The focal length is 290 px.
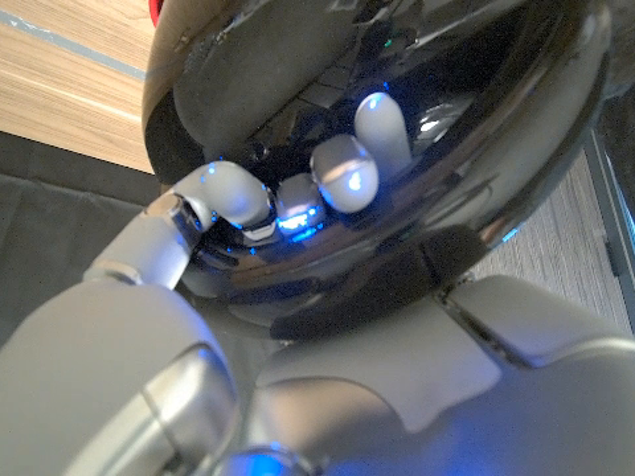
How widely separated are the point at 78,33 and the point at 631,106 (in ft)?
5.720

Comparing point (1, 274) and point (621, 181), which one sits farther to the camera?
point (621, 181)

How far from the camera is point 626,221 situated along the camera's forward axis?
1.138m

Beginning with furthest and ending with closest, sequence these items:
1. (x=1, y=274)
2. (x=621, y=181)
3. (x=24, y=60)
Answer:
(x=621, y=181) → (x=1, y=274) → (x=24, y=60)

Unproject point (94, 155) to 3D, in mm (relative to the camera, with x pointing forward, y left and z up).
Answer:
(581, 448, 152)

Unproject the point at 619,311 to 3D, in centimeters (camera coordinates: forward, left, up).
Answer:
(116.3, -116.0, -26.1)

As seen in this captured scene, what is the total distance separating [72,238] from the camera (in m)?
0.506

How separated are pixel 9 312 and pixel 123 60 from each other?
40.0cm

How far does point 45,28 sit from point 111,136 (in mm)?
201

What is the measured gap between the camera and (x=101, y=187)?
54.5 centimetres

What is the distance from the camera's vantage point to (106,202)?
543 millimetres

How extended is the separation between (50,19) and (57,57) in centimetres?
5.9

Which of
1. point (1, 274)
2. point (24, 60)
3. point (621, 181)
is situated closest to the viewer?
point (24, 60)

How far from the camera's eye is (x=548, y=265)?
1.254 metres

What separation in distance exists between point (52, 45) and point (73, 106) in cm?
11.1

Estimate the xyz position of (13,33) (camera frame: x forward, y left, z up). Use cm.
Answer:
(35.3, 37.0, 22.9)

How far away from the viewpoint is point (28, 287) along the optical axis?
1.518ft

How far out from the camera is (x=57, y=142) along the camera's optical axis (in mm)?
534

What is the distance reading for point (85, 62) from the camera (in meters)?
0.389

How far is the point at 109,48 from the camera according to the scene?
371 millimetres

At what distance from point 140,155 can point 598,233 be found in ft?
5.362

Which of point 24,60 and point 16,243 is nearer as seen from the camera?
point 24,60
